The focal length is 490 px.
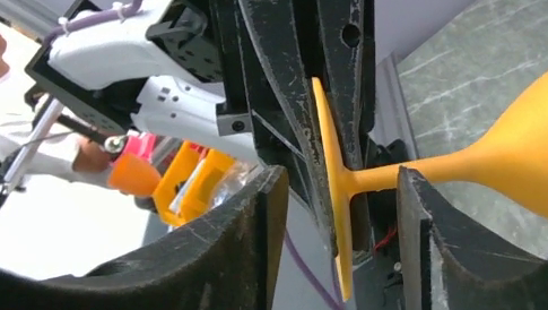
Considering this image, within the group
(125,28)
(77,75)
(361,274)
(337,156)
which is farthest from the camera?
(361,274)

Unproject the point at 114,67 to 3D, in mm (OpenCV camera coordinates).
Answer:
(-136, -77, 453)

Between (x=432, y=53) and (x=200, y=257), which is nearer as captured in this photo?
(x=200, y=257)

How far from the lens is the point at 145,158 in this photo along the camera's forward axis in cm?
120.4

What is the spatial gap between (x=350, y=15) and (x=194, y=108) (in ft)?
1.202

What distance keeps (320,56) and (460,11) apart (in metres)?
0.621

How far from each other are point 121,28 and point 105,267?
359 mm

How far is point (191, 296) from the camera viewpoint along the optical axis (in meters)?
0.074

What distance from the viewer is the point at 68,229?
9.415ft

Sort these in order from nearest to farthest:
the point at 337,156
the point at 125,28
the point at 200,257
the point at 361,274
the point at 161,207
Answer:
the point at 200,257
the point at 337,156
the point at 125,28
the point at 361,274
the point at 161,207

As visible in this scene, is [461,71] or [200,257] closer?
[200,257]

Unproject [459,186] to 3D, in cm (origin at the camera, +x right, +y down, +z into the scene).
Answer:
(21.2, 3.6, 53.9)

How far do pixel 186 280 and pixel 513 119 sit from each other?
5.25 inches

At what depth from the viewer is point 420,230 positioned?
94 mm

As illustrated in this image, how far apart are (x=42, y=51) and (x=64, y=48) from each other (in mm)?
36

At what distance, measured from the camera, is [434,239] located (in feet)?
0.277

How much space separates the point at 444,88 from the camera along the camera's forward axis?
2.101 ft

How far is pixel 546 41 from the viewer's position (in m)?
0.529

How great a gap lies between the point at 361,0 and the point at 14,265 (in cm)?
277.0

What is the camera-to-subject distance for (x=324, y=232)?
184 millimetres

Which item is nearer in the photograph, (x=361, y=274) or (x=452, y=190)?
(x=452, y=190)

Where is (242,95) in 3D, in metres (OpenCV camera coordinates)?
(-0.014, -0.028, 0.234)

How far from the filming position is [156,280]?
2.69 inches
